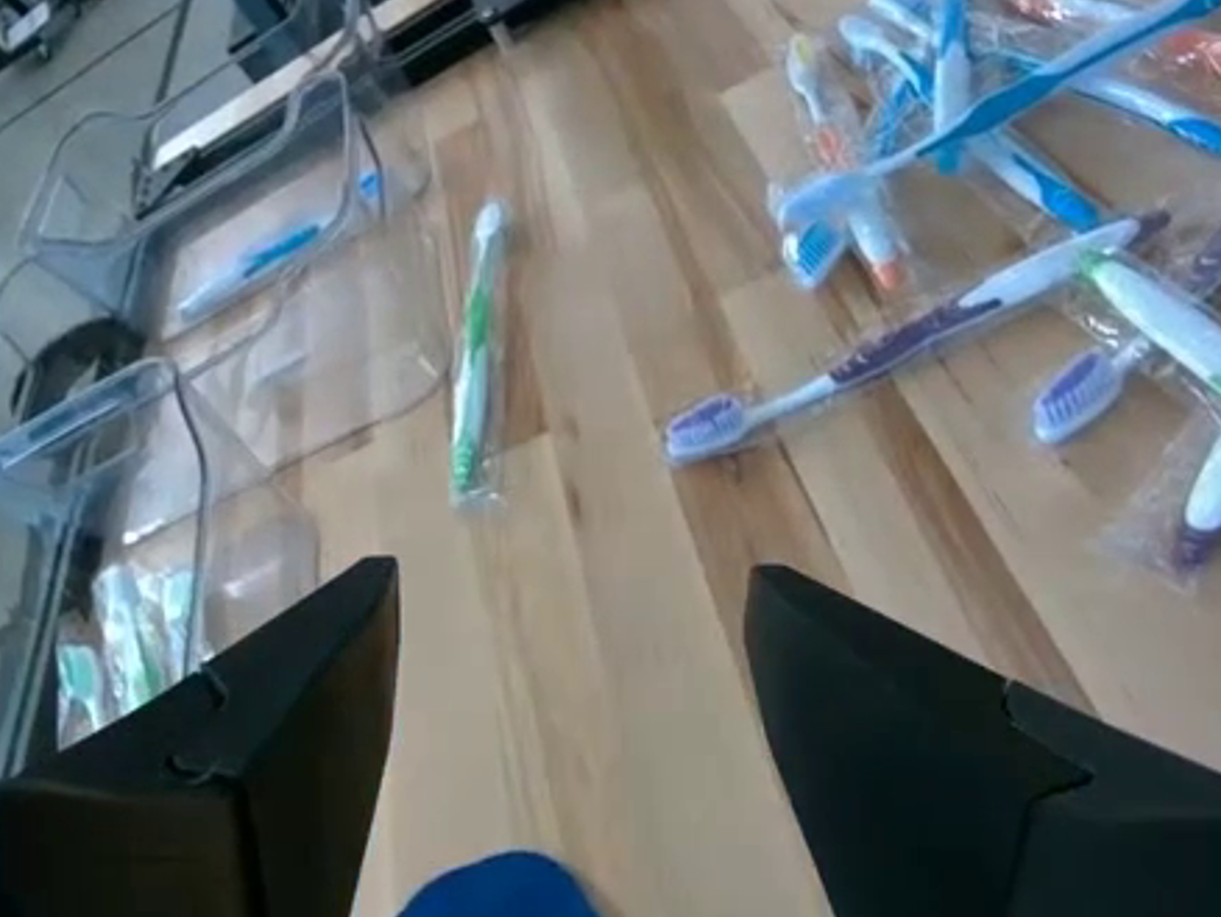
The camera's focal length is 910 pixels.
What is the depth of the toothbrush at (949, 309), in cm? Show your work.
Actual size: about 17.8 cm
Edge pixels: (664, 452), (1133, 218)
Size in the image = sqrt((1133 - 664)^2 + (452 - 218)^2) = 524 px
Distance = focal length * actual size / size in the image = 910 * 17.8 / 524 = 30.9 cm
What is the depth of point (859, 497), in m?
0.305
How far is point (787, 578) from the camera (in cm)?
10.0
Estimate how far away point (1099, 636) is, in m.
0.245
